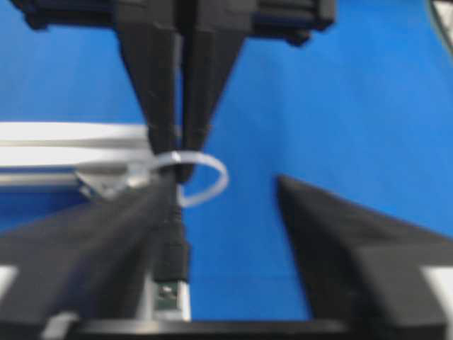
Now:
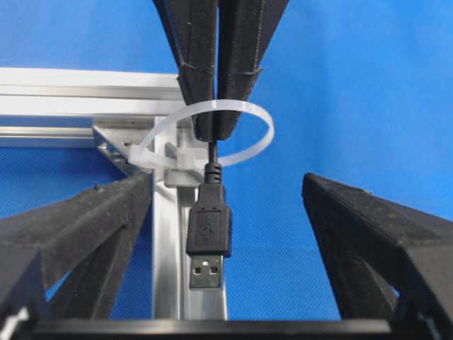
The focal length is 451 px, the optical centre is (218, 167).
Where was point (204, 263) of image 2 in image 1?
[167, 289]
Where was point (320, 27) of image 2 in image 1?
[277, 76]
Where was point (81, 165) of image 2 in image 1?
[65, 206]
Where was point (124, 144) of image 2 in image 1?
[103, 187]
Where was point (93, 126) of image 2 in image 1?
[76, 173]
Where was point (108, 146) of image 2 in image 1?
[89, 189]
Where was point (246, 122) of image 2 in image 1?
hidden
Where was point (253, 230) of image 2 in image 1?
[215, 259]
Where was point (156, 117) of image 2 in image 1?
[129, 164]
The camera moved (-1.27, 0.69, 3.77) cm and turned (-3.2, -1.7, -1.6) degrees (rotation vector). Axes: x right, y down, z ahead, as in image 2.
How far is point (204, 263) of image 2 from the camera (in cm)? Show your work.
Match in image 1: (167, 289)
Lens distortion: small
Corrected for the turn = (167, 289) rotated by (3.2, 1.7, 1.6) degrees = (178, 261)
Parallax in x = 178 - 204 = -26 px
Pixels from centre = 178 - 218 = -40 px
Depth = (focal length * move right - pixels from centre * move ahead) / parallax = (451 * (-1.27) - (-40) * 3.77) / (-26) = (-572.77 - (-150.8)) / (-26) = -421.97 / (-26) = 16.2 cm
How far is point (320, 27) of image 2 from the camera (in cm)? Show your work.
Match in image 1: (277, 76)
Lens distortion: small
Corrected for the turn = (277, 76) rotated by (3.2, 1.7, 1.6) degrees = (294, 51)
Parallax in x = 294 - 320 = -26 px
Pixels from centre = 294 - 218 = 76 px
Depth = (focal length * move right - pixels from centre * move ahead) / parallax = (451 * (-1.27) - 76 * 3.77) / (-26) = (-572.77 - 286.52) / (-26) = -859.29 / (-26) = 33.0 cm
